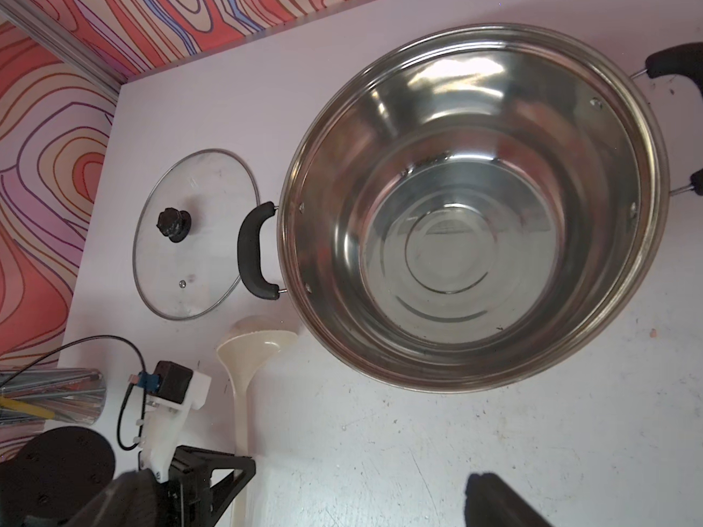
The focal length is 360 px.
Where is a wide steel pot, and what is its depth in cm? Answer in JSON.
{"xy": [473, 205], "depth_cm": 36.6}
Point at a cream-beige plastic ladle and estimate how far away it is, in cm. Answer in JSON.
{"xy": [255, 339], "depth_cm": 44.6}
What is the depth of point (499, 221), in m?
0.352
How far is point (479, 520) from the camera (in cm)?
8.9
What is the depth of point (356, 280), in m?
0.398
